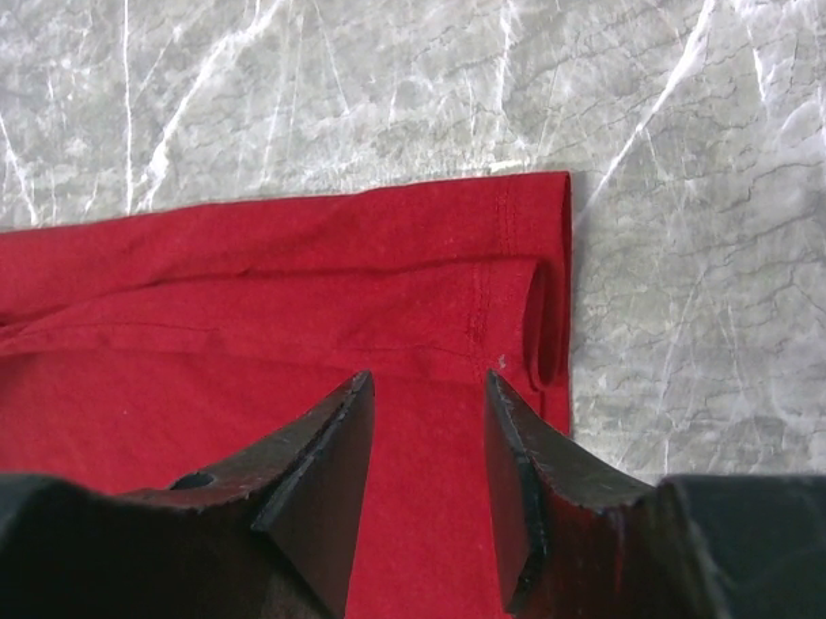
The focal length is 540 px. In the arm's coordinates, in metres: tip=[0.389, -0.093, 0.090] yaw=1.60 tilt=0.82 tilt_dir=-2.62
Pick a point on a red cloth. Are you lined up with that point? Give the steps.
Red cloth: pixel (167, 338)
Spot straight below the gripper: (499, 345)
Error right in the picture ≈ -0.193 m
Error up in the picture ≈ -0.016 m
Picture right, in the arm's axes = (cos(yaw), sin(yaw)) = (cos(1.60), sin(1.60)) = (-0.029, 1.000)
Picture up, in the arm's axes = (-sin(yaw), cos(yaw)) = (-1.000, -0.029)
Move = error right * picture right + error up * picture up = -0.193 * (-0.029, 1.000) + (-0.016) * (-1.000, -0.029) = (0.022, -0.193) m
Goal = tip + move = (0.389, -0.093) + (0.022, -0.193) = (0.411, -0.286) m
Length of the move = sqrt(0.022^2 + (-0.193)^2) = 0.194 m
Lined up (within 0.02 m)? 0.194 >= 0.02, so no
